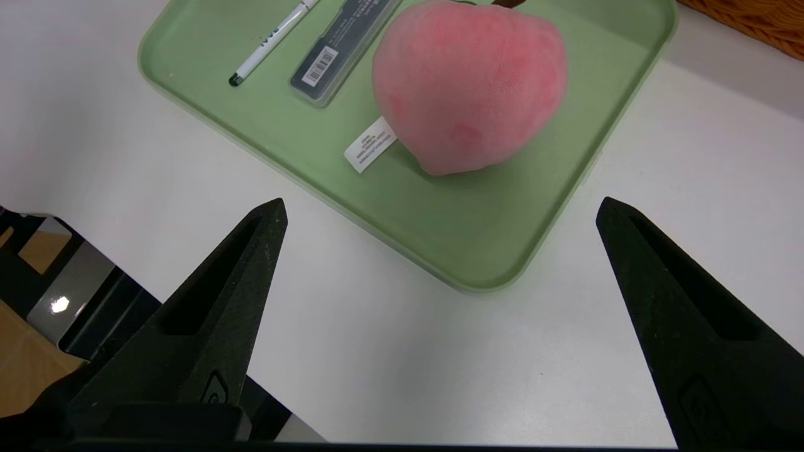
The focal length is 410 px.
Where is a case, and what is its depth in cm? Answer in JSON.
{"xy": [342, 50], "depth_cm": 32.1}
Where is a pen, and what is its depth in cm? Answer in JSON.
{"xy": [271, 41], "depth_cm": 34.3}
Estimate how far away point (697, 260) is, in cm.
27.3
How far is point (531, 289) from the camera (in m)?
0.285
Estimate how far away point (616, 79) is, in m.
0.300
